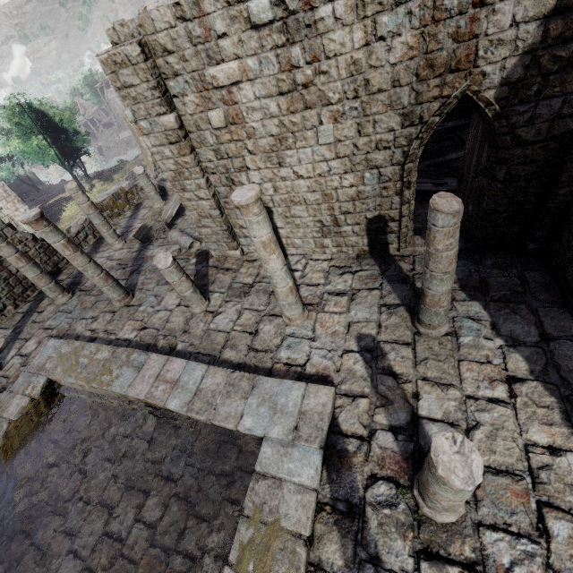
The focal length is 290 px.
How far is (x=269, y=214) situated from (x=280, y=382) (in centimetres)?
532

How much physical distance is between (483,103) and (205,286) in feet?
29.4

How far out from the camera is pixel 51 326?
10992 mm

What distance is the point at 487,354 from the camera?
6.07 m

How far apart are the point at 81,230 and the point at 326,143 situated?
14.3 m

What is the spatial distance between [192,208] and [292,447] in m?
7.77

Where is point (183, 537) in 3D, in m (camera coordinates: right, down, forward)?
(-1.97, 4.82, 5.50)

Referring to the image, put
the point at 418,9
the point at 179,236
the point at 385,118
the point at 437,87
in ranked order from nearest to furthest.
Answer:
the point at 418,9
the point at 437,87
the point at 385,118
the point at 179,236

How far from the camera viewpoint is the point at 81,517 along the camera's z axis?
623 centimetres

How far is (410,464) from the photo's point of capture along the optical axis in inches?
202

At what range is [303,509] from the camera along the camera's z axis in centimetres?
481

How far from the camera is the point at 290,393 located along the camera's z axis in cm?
629

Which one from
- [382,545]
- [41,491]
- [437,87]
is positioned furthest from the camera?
[41,491]

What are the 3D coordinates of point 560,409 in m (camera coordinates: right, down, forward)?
(4.88, 2.19, 5.10)

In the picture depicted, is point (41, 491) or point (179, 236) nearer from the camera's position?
point (41, 491)

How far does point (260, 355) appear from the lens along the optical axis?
7.58 meters

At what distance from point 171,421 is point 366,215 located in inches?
302

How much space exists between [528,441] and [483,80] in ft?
21.9

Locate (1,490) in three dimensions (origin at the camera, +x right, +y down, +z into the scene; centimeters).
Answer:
(-725, 518, 729)

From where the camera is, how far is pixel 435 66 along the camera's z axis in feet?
18.2

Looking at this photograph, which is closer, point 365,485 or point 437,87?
point 365,485

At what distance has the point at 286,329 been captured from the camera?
7.99 meters

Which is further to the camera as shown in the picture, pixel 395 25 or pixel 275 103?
pixel 275 103
